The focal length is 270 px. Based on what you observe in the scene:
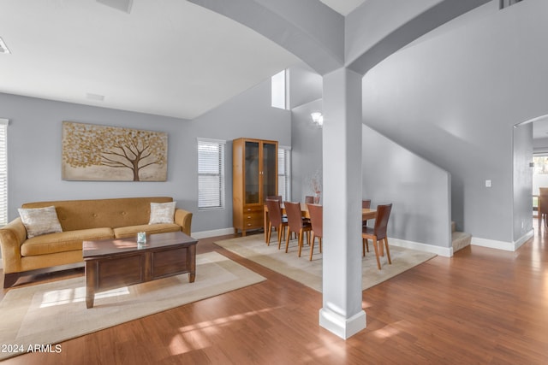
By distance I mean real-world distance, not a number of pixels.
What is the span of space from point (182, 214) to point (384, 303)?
325cm

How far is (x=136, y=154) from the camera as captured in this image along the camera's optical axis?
15.9 feet

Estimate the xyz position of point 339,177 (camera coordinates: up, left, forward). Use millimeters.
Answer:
(40, -514, 2113)

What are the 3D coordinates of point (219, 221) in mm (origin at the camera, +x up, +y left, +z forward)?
(-860, 1187, 5875)

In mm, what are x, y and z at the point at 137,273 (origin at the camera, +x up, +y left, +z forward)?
(-956, 1426, 2809)

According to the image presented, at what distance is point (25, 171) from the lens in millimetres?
4004

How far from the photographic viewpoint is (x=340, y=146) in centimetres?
210

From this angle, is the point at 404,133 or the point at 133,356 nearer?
the point at 133,356

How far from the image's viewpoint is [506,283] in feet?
10.1

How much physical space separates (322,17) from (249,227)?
4.46 meters

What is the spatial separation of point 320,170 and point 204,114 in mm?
2885

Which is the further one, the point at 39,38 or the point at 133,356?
the point at 39,38

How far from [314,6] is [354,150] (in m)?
1.08

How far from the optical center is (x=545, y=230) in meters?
6.16

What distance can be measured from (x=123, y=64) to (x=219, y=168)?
3.24 meters

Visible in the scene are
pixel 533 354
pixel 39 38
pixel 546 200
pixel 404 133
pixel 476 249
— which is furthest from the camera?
pixel 546 200

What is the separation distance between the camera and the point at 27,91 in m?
3.76

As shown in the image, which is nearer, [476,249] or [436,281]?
[436,281]

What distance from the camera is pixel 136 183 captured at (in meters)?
4.91

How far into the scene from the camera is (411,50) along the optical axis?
17.9ft

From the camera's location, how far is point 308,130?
21.9 ft

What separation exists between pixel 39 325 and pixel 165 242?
123 centimetres

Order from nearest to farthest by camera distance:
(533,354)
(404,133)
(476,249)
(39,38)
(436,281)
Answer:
(533,354), (39,38), (436,281), (476,249), (404,133)
